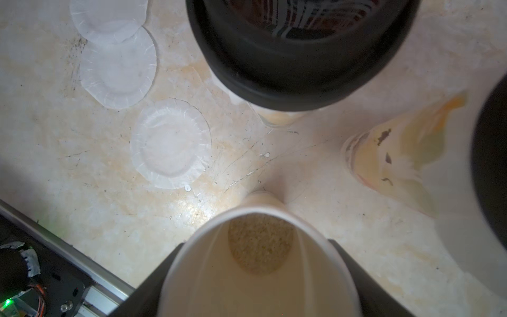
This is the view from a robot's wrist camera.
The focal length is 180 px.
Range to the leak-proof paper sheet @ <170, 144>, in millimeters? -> 249 mm
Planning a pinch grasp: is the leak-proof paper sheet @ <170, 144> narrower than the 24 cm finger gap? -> yes
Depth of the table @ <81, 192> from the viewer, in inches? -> 10.1 in
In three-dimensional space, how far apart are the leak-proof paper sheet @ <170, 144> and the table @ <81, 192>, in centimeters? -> 14.9 cm
